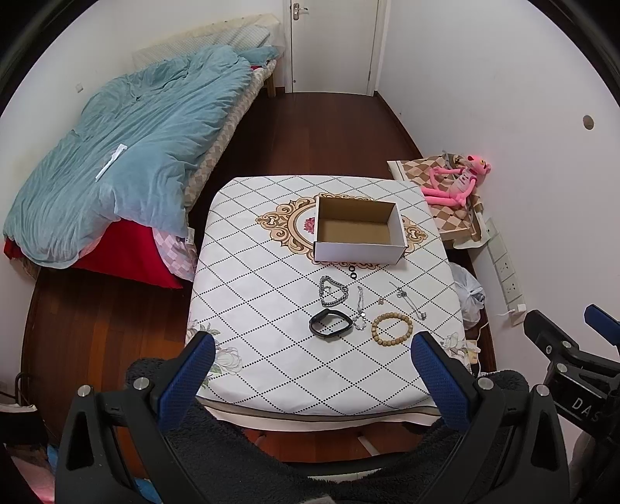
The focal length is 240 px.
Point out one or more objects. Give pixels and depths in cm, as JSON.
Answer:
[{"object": "table", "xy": [248, 279], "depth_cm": 47.5}]

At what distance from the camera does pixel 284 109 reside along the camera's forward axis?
5.910 feet

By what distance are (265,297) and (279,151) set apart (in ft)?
4.196

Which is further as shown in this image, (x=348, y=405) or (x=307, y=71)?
(x=307, y=71)

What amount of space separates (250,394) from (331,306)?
0.735 ft

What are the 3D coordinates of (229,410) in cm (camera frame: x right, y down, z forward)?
(-14.6, 26.3, 34.9)

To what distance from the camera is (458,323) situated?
0.425 metres

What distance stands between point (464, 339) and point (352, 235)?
1.133ft

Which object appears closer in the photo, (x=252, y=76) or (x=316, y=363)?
(x=316, y=363)

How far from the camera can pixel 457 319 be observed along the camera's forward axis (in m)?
0.431

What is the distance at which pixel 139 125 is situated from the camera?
2.271 feet

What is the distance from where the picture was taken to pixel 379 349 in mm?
407

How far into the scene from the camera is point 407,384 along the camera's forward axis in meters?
0.370

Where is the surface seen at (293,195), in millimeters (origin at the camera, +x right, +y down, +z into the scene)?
(-45, -174, 597)

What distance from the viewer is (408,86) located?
1315 mm

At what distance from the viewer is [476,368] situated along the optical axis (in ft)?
2.382

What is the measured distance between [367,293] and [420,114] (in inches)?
57.25

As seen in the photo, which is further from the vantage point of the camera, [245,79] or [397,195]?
[245,79]
